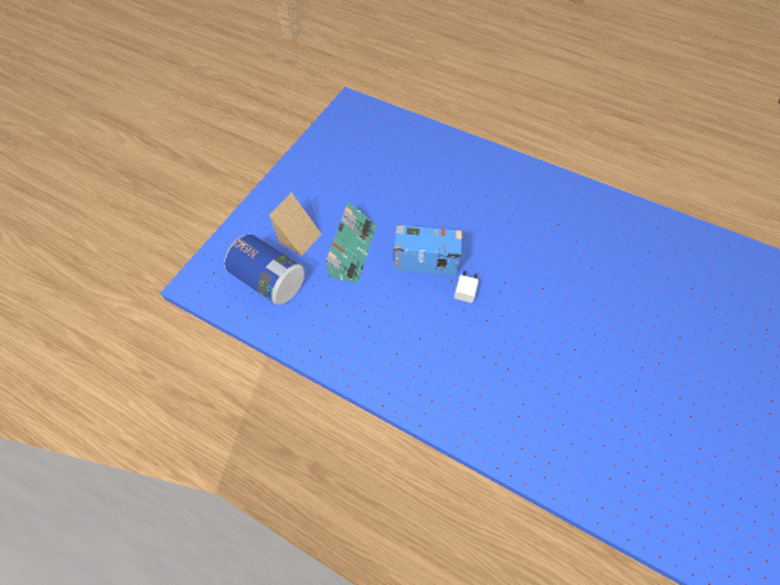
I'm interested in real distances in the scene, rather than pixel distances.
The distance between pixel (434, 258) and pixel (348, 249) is 14.9 cm.
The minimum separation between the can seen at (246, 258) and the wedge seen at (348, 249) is 3.8 cm.
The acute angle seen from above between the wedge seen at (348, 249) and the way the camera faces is 13 deg.
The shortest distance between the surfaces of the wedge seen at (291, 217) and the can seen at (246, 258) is 3.1 cm.
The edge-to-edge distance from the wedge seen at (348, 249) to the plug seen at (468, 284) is 16.3 cm.
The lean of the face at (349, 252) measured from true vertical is 44 deg.
